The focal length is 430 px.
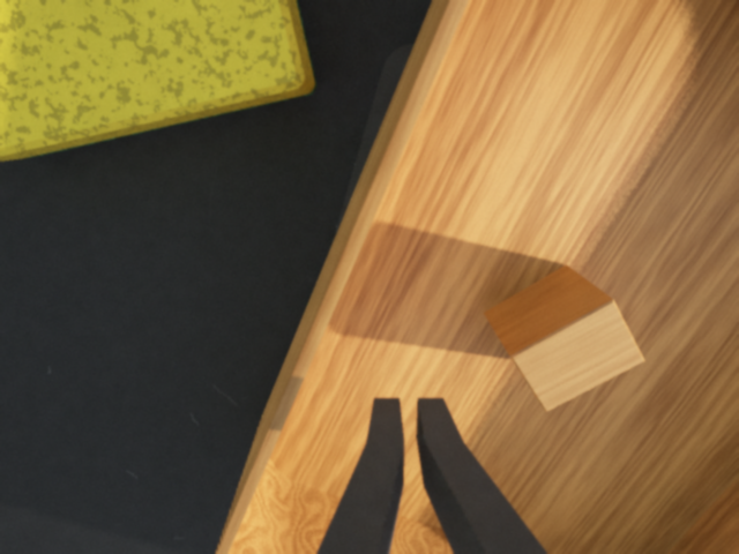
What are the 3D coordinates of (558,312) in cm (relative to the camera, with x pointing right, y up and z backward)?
(6.7, -1.2, -15.3)

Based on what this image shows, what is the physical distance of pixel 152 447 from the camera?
0.21 metres

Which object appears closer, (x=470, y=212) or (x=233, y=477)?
(x=470, y=212)

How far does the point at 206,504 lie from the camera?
22.3 centimetres

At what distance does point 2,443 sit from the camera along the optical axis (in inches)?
8.20

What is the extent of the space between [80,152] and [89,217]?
2.5cm

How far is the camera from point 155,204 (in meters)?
0.17

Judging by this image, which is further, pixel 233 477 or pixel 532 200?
pixel 233 477

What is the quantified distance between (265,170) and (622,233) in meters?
0.14

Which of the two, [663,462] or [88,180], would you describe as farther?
[663,462]

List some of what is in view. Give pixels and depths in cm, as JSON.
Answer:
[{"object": "sponge", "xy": [140, 66], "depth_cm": 11.8}, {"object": "block", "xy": [564, 336], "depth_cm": 14.6}, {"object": "bin", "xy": [491, 216], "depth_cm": 16.8}]

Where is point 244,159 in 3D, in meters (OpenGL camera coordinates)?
(-0.047, 0.044, -0.163)

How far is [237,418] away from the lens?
0.20m

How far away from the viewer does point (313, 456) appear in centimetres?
20.8

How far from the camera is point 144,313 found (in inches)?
7.28

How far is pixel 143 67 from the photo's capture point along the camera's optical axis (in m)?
0.12

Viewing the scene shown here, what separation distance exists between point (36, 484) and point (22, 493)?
0.034 feet

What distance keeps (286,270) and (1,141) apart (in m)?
0.10
